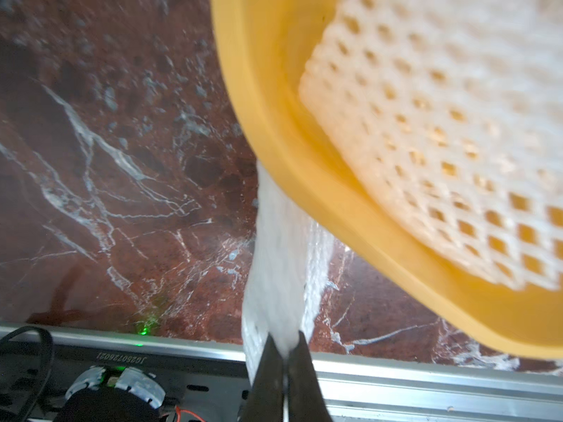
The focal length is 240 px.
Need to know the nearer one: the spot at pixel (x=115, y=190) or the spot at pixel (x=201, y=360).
the spot at pixel (x=115, y=190)
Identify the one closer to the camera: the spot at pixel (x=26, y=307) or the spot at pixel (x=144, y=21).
the spot at pixel (x=144, y=21)
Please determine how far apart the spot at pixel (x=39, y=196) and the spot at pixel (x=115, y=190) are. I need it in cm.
about 4 cm
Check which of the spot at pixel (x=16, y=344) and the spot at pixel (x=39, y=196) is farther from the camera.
the spot at pixel (x=16, y=344)
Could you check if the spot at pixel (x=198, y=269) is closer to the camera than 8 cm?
no
